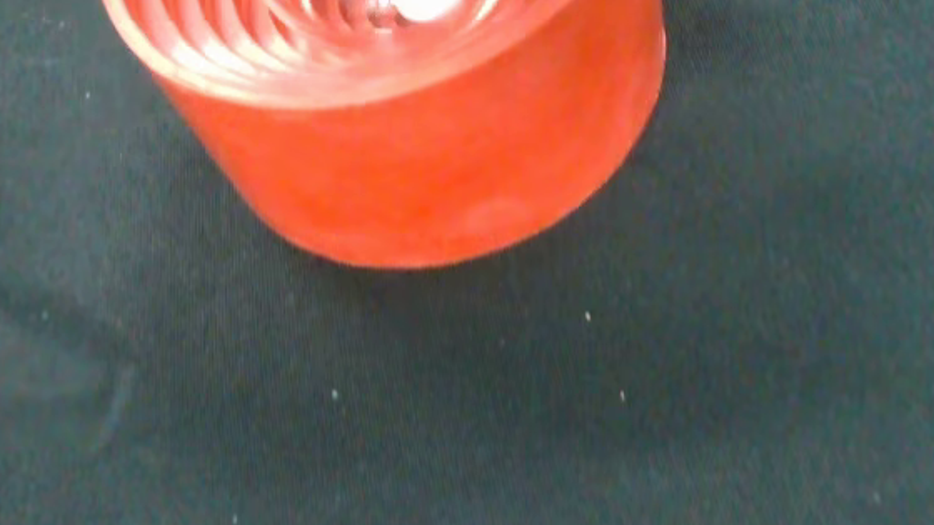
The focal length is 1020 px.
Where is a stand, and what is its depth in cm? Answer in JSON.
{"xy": [434, 157], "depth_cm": 15.7}
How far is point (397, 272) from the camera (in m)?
0.18
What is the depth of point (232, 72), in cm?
16.2
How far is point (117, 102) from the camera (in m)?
0.23
